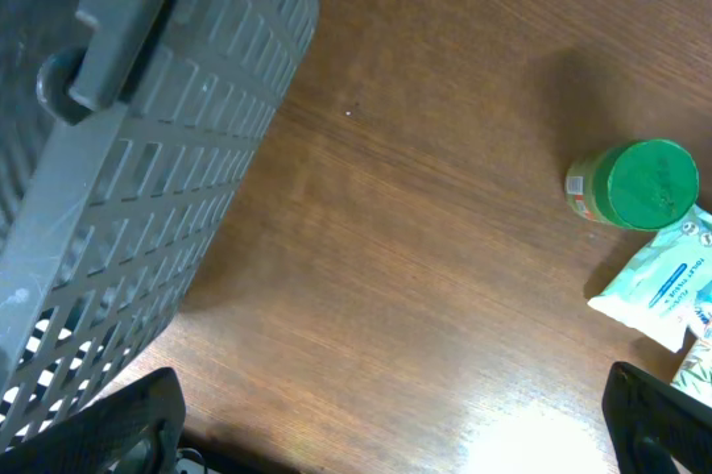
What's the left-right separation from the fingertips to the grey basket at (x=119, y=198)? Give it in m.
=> For the grey basket at (x=119, y=198): 0.110 m left.
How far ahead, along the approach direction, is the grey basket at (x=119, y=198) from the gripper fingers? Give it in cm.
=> About 8.8 cm.
